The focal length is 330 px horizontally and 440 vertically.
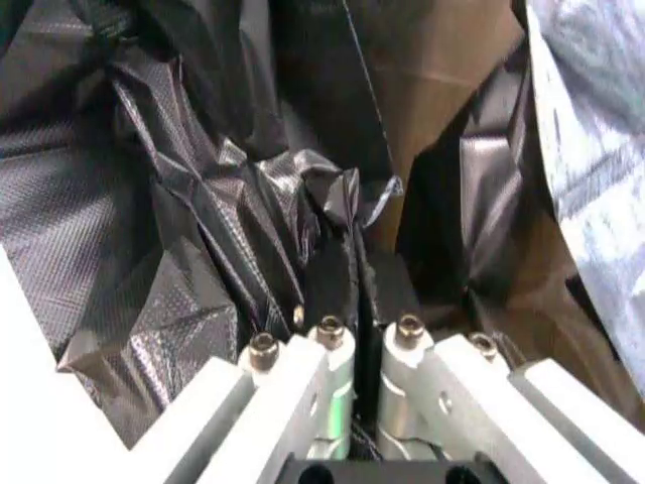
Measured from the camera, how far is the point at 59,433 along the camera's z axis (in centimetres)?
27.1

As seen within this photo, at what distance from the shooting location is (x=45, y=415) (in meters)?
0.255

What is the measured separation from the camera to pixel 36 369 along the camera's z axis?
23.1cm

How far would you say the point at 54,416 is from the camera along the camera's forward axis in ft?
0.851
